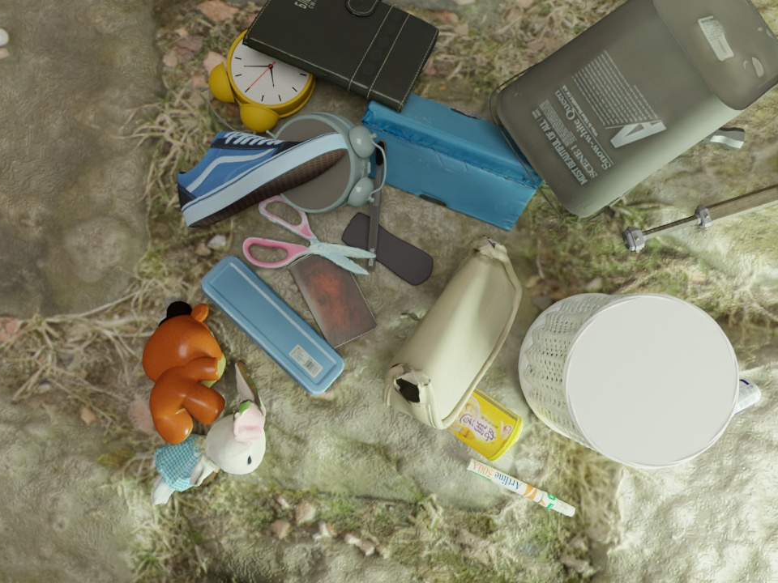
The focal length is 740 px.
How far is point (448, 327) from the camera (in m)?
0.78
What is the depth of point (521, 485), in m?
0.94
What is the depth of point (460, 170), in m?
0.90
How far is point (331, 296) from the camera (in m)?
0.94
